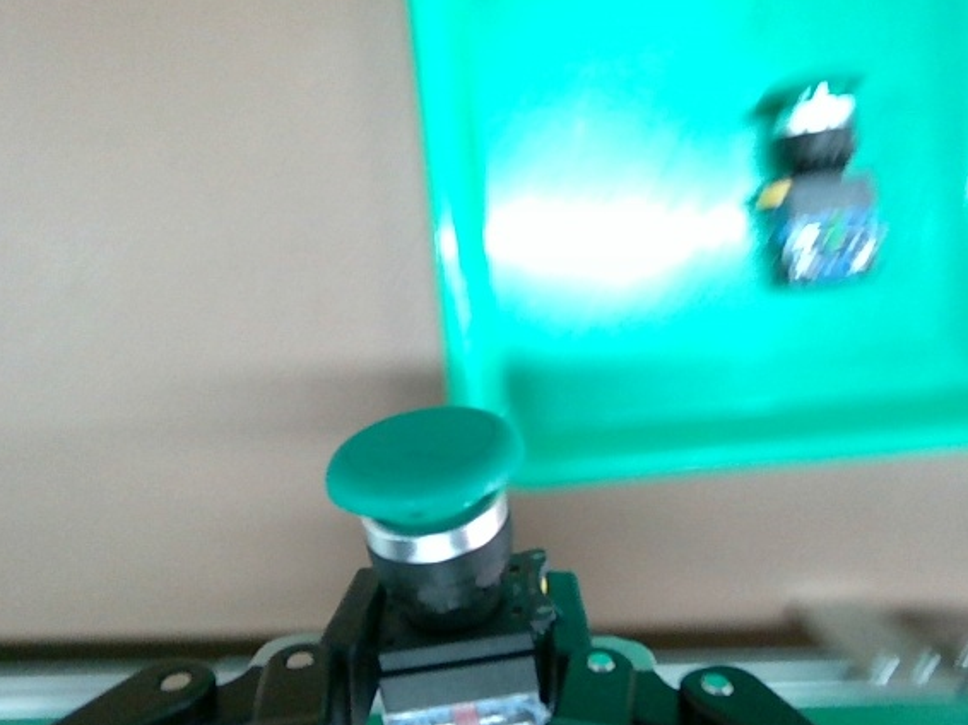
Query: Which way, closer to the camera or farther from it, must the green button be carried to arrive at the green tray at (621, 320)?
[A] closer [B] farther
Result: [B] farther
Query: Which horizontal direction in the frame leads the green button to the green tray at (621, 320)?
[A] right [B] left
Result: [A] right
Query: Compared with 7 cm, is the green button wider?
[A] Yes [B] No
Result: [B] No
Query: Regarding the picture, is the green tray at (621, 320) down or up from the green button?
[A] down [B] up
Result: [B] up
